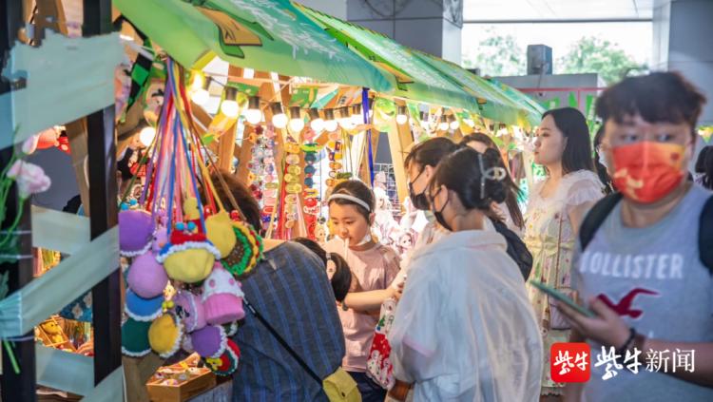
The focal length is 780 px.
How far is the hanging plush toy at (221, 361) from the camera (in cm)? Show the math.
Opposite edges: (207, 367), (237, 344)
Physical size ≈ 10.6 cm
Size in pixels = √((237 - 207)² + (367 - 344)²) = 38 px
Distance from the camera = focal length · physical size / size in pixels = 780 · 10.6 / 38 = 217.6 cm
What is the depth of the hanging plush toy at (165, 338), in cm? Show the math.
Opposite edges: (165, 313), (165, 357)
Physical size ≈ 11.5 cm
Size in pixels = 357 - 313 = 44 px
Distance from the camera = focal length · physical size / size in pixels = 780 · 11.5 / 44 = 203.9 cm
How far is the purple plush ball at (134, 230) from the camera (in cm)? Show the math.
Opposite edges: (132, 209), (132, 257)
Physical size ≈ 12.5 cm
Size in pixels = 257 - 209 = 48 px
Distance from the camera = focal length · physical size / size in pixels = 780 · 12.5 / 48 = 203.1 cm
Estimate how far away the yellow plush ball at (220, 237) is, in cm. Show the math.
Opposite edges: (211, 215), (227, 256)
Physical size ≈ 11.8 cm
Size in pixels = √((227 - 211)² + (256 - 215)²) = 44 px
Distance from the camera = focal length · physical size / size in pixels = 780 · 11.8 / 44 = 209.2 cm
